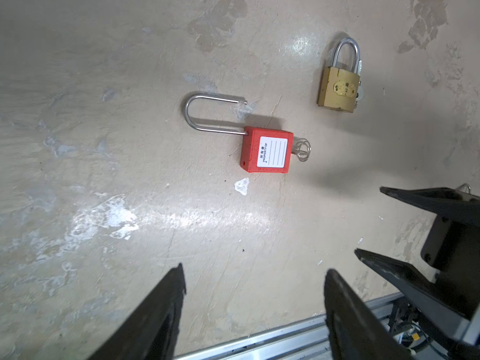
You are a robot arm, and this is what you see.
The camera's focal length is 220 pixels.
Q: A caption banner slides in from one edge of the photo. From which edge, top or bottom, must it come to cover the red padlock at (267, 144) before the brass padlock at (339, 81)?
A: Bottom
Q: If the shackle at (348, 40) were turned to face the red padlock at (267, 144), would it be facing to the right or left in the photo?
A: Left
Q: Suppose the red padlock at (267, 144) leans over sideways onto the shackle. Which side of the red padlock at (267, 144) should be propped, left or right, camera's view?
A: Right
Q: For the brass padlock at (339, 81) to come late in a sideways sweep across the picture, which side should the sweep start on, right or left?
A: Left
